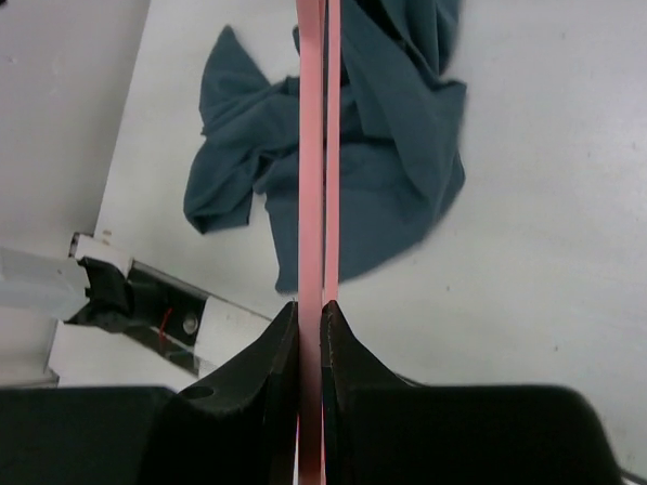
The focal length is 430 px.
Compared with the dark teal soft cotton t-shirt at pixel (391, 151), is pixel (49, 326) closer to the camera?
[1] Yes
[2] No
[2] No
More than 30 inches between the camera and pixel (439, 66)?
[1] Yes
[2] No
[2] No
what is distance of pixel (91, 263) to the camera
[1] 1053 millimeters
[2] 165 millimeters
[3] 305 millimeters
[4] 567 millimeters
[4] 567 millimeters
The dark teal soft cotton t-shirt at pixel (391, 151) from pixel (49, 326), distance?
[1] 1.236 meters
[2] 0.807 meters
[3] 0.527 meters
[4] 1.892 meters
[2] 0.807 meters
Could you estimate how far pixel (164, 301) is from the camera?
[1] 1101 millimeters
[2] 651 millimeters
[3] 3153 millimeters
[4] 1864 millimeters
[2] 651 millimeters
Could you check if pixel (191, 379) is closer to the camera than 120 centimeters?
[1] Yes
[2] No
[1] Yes
